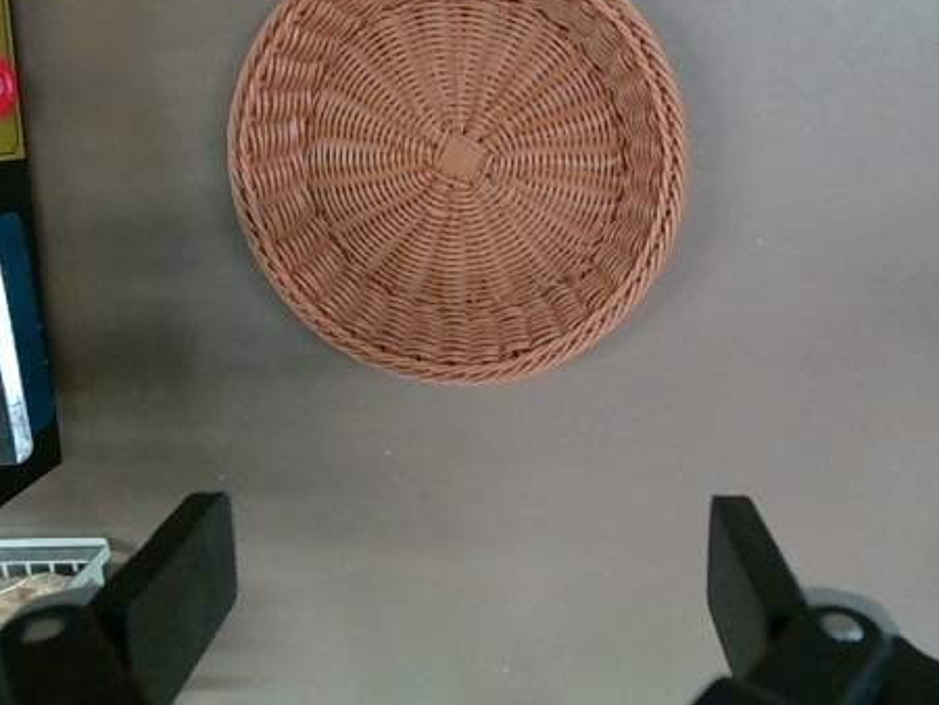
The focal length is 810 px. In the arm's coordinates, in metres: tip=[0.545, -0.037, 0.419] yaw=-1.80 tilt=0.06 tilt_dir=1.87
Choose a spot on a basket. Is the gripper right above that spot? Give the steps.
Basket: pixel (460, 124)
Spot straight below the gripper: (549, 210)
Gap right in the picture: about -0.059 m
Gap up in the picture: about 0.059 m
Picture right, in the arm's axes = (cos(yaw), sin(yaw)) = (cos(-1.80), sin(-1.80)) = (-0.227, -0.974)
Picture up, in the arm's axes = (-sin(yaw), cos(yaw)) = (0.974, -0.227)
Move = gap right * picture right + gap up * picture up = -0.059 * (-0.227, -0.974) + 0.059 * (0.974, -0.227) = (0.071, 0.044) m
New position = tip + move = (0.545, -0.037) + (0.071, 0.044) = (0.616, 0.007) m
Distance to move = sqrt(0.071^2 + 0.044^2) = 0.084 m
Lined up (within 0.02 m)? 0.084 >= 0.02, so no
